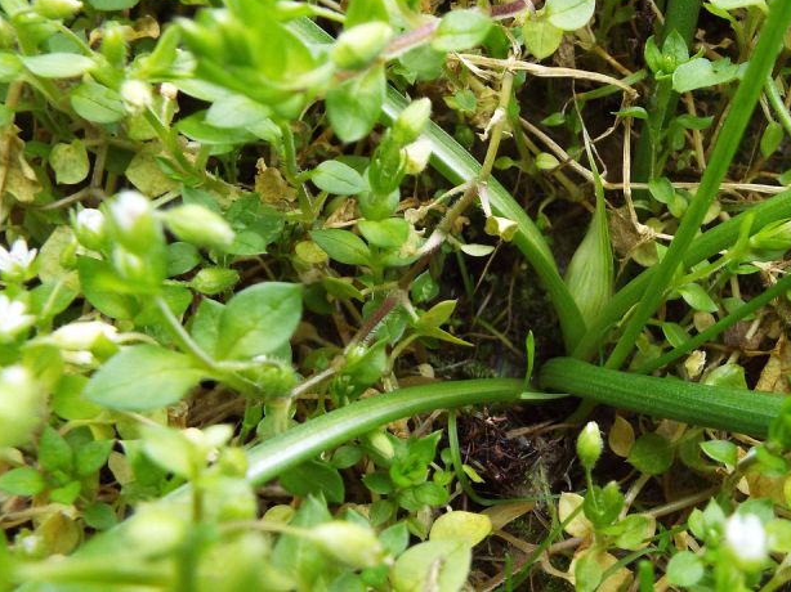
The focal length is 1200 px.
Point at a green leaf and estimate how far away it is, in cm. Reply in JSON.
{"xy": [143, 379], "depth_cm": 8.6}
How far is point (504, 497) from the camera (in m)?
0.126
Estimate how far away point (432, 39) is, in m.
0.094
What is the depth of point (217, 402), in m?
0.124
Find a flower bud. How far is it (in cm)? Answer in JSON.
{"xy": [7, 411], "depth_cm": 7.5}
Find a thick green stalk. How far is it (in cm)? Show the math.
Location: (370, 421)
Edges: (249, 461), (523, 381)
Span in pixels = √((523 − 249)² + (461 − 381)²) = 285 px
True span ≈ 2.5 cm
Distance from the camera = focal length × true span / span in pixels = 1200 × 2.5 / 285 = 10.5 cm
